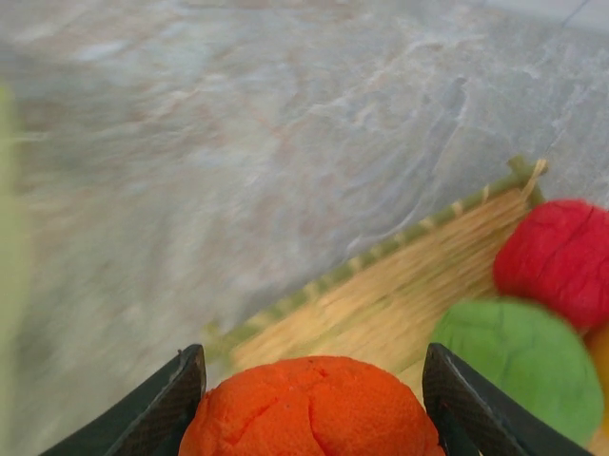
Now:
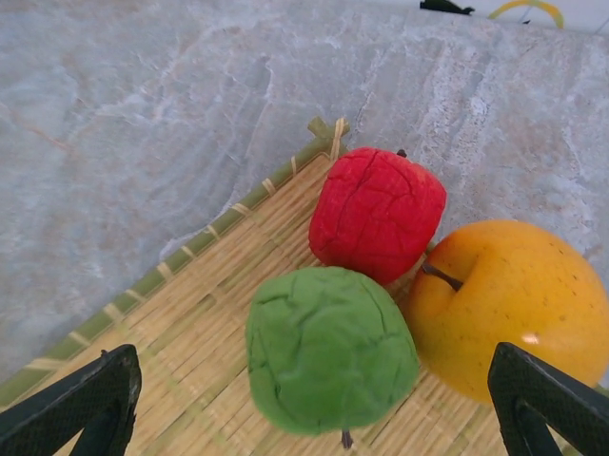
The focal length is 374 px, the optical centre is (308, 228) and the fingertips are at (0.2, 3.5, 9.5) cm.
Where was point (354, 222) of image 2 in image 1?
[560, 272]
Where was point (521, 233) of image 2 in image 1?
out of view
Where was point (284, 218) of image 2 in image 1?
[465, 241]
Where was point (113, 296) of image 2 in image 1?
[308, 276]
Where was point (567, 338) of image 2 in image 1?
out of view
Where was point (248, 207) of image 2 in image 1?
[435, 225]
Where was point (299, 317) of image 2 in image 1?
[507, 349]
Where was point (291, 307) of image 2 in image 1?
[499, 338]
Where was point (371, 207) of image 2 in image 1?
[581, 262]
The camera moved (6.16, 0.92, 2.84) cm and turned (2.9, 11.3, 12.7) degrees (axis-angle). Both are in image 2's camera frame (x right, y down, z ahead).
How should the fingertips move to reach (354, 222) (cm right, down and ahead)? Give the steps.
Match in image 1: (560, 272)
Lens distortion: small
With the camera's turn undone = (560, 272) rotated by (-2.9, -11.3, -12.7) degrees = (470, 242)
Disparity in x = 470 - 354 = 116 px
Pixels from centre = 470 - 308 = 162 px
Depth = (focal length · move right - pixels from centre · move ahead) / disparity = (374 · 6.16 - 162 · 2.84) / 116 = (2303.84 - 460.08) / 116 = 1843.76 / 116 = 15.9 cm
Right of the camera = (x - centre x) · depth / focal length = (354 - 308) · 15.9 / 374 = 2.0 cm
Down from the camera = (y - centre y) · depth / focal length = (222 - 228) · 15.9 / 374 = -0.3 cm
Offset = (right, down, depth) - fingertips = (2.0, -0.3, 15.9) - (0.2, 3.5, 9.5) = (1.8, -3.8, 6.4) cm
Would the fingertips close on that exact spot? no
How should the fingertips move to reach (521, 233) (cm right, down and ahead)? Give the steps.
Match in image 1: out of view, so can't triangulate
Estimated depth ≈ 14.7 cm
Right of the camera = (x - centre x) · depth / focal length = (521 - 308) · 14.7 / 374 = 8.4 cm
Down from the camera = (y - centre y) · depth / focal length = (233 - 228) · 14.7 / 374 = 0.2 cm
Offset = (right, down, depth) - fingertips = (8.4, 0.2, 14.7) - (0.2, 3.5, 9.5) = (8.2, -3.3, 5.2) cm
Would the fingertips close on that exact spot? no
